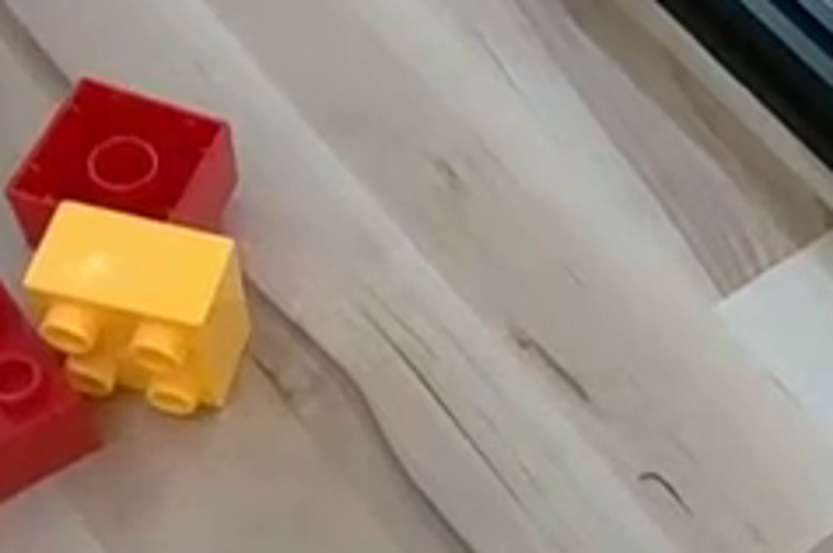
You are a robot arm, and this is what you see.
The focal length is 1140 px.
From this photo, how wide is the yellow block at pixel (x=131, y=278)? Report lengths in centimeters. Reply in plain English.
Roughly 3.9 centimetres.

